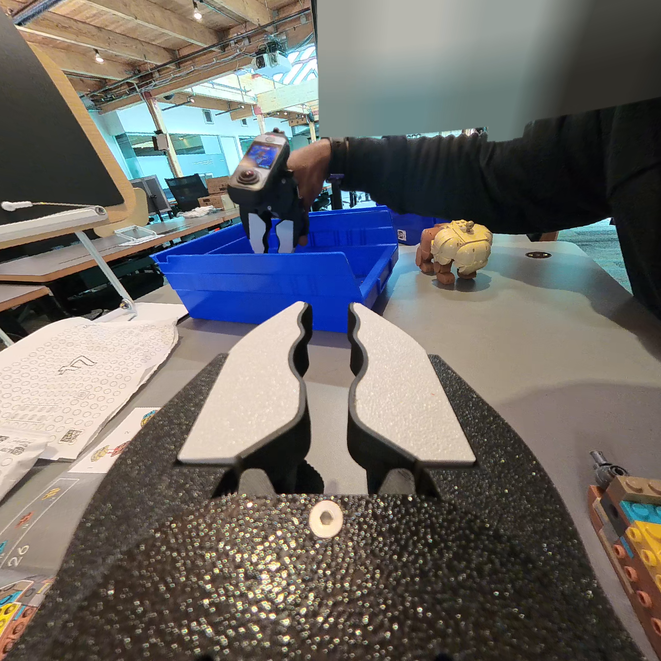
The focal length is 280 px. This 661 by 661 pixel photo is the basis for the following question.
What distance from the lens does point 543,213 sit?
0.347 meters

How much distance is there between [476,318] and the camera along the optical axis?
12.73 inches

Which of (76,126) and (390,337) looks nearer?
(390,337)

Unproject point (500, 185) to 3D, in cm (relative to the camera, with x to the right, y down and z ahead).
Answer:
(21.4, -18.2, 34.8)

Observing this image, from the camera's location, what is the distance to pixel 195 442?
65 mm

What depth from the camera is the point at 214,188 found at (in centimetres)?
266.6

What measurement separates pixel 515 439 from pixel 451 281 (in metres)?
0.376

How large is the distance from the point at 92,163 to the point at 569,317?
66.3 cm

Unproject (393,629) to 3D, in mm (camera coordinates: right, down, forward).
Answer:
(9, 41, 38)

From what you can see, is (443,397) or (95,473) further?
(95,473)

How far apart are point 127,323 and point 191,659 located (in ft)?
1.406

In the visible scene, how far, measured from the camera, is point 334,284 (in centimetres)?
29.0

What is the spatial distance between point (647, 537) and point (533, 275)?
367 mm

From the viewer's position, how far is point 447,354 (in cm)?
27.5

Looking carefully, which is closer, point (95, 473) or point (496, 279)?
point (95, 473)

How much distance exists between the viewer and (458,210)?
0.391 m

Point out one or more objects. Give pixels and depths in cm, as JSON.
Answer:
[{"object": "stand", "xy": [53, 143], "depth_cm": 37.6}, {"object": "grey table", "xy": [501, 357], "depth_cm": 26.0}, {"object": "instruction booklet", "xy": [35, 536], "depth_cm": 16.5}, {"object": "partly built brick model", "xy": [629, 529], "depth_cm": 11.7}, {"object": "bin", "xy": [272, 286], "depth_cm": 32.5}]

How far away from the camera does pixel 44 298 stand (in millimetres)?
1485
